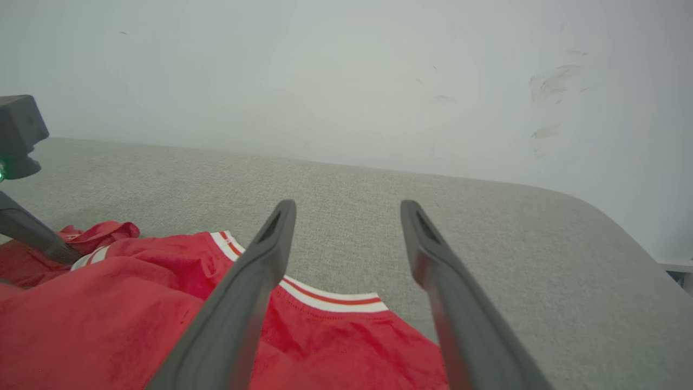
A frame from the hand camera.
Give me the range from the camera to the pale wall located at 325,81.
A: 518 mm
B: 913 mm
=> A
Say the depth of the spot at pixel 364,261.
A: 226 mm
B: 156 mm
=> A
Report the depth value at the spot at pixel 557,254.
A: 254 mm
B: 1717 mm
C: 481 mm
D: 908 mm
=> A
